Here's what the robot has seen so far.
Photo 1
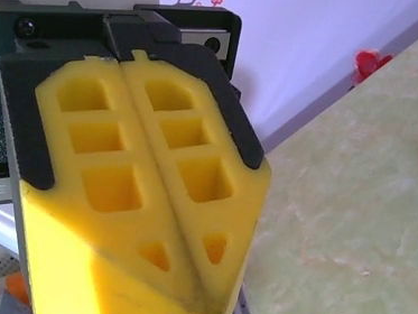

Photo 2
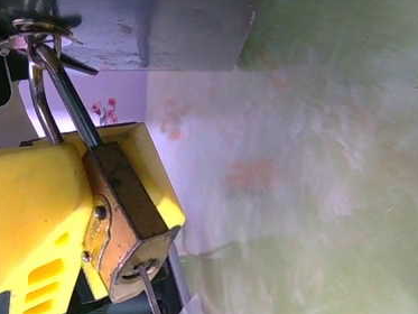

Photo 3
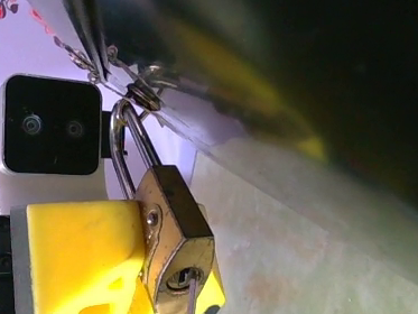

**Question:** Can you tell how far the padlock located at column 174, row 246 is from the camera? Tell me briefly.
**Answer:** Looks like 96 millimetres.

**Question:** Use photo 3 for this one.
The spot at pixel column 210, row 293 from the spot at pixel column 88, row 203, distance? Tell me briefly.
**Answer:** ~44 millimetres

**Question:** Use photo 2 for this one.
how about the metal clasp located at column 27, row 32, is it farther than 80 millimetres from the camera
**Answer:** Yes.

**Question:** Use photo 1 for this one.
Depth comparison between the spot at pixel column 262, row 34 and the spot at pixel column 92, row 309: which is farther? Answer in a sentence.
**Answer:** That would be the spot at pixel column 262, row 34.

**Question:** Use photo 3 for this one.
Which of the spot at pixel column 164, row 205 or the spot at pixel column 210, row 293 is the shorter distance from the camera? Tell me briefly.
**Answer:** Should be the spot at pixel column 164, row 205.

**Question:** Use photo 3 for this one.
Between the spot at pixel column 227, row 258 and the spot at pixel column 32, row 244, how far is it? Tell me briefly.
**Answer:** Looks like 349 millimetres.

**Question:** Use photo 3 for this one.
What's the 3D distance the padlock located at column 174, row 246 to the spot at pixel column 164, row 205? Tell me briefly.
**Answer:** approx 10 millimetres

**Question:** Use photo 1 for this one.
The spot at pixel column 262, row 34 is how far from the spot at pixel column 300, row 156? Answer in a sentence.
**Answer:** The distance is about 198 millimetres.

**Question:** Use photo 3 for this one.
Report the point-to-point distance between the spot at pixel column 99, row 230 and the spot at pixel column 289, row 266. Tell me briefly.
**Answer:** Approximately 222 millimetres.

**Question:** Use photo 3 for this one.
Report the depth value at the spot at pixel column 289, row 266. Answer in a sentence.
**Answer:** The spot at pixel column 289, row 266 sits about 305 millimetres away.

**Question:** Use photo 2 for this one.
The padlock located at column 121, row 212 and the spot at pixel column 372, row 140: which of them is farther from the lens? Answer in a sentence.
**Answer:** My answer is the spot at pixel column 372, row 140.

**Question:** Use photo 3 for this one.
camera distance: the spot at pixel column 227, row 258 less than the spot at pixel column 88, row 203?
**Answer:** No.

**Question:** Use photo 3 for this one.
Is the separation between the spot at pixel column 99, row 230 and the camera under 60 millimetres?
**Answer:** No.

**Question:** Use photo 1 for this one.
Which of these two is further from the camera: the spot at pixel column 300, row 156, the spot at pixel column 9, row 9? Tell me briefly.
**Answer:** Farther: the spot at pixel column 300, row 156

